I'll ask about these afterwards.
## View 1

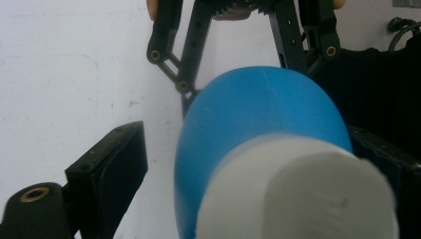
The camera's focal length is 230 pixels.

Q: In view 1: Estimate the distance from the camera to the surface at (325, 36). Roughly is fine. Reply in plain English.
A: Roughly 5 in from the viewpoint.
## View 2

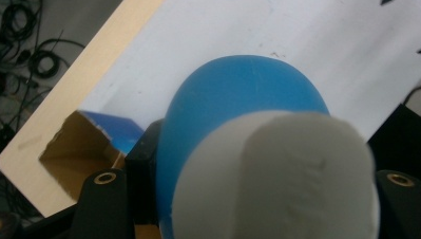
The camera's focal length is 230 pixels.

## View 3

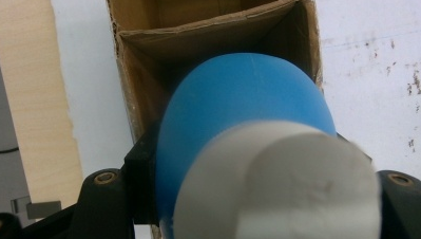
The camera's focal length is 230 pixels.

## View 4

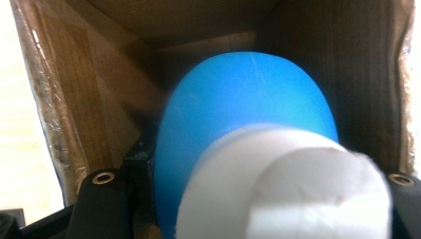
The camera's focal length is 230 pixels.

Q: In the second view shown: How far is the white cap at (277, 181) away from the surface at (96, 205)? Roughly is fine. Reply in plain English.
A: Straight line: 2 in.
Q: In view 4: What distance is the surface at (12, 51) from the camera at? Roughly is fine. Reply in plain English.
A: Looks like 8 in.
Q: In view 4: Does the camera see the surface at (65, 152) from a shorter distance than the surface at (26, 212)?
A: yes
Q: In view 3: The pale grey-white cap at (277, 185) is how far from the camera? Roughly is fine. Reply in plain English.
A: Estimated at 2 in.
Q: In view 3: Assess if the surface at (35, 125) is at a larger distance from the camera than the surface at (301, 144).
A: yes
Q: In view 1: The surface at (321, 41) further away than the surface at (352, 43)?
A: no
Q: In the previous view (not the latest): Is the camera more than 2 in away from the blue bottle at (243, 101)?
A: yes
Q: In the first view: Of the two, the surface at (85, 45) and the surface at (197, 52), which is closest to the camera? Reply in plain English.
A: That's the surface at (197, 52).
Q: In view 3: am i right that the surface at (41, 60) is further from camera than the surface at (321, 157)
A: yes
